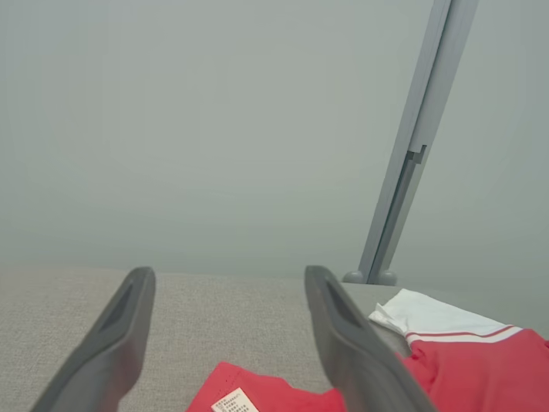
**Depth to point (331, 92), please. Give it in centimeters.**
The distance from the camera to point (331, 92) is 66.1 centimeters.

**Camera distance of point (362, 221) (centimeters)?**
The distance from the camera to point (362, 221) is 75.2 centimeters.

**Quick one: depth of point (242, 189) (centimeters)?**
Point (242, 189) has a depth from the camera of 68.6 centimeters.

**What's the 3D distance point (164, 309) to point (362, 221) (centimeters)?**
Measured in 3D, the distance from point (164, 309) to point (362, 221) is 49.1 centimeters.

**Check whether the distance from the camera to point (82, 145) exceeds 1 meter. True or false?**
false

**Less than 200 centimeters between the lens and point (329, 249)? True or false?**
true

